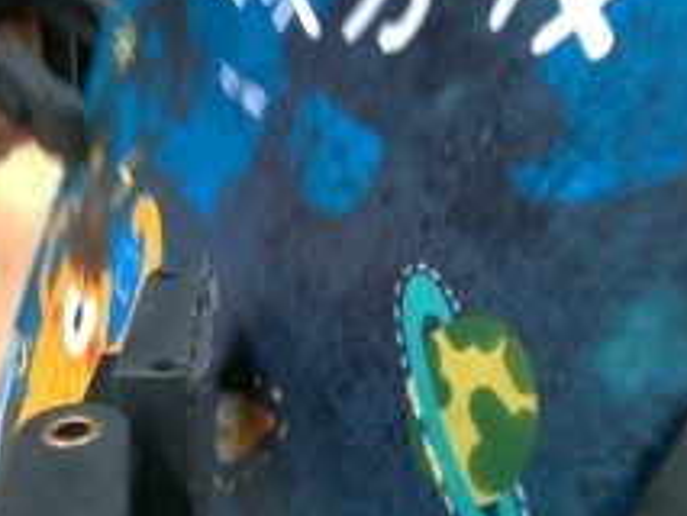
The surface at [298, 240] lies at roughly 4 inches from the camera.
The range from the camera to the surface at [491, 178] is 3 inches.
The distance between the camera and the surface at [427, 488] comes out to 3 inches.
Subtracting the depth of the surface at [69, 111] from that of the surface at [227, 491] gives -4 inches.
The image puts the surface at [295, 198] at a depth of 4 inches.
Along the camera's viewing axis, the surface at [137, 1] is 8 inches out.
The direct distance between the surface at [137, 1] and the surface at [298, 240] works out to 5 inches.
